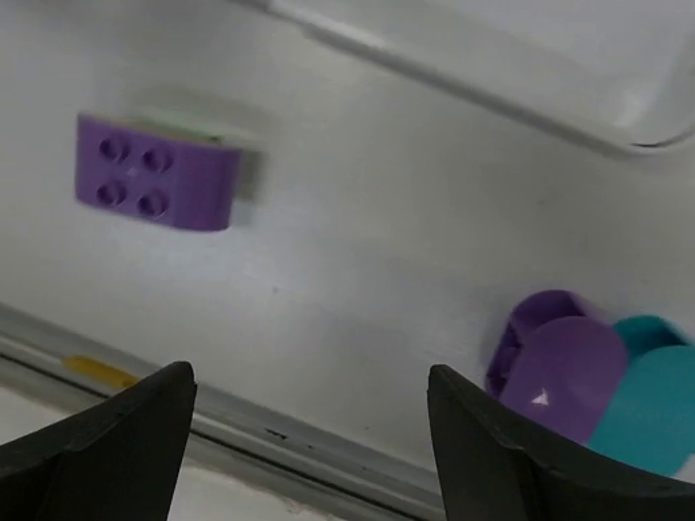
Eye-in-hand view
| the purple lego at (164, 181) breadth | 2.9 cm |
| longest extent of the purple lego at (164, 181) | 5.7 cm |
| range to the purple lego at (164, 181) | 18.6 cm |
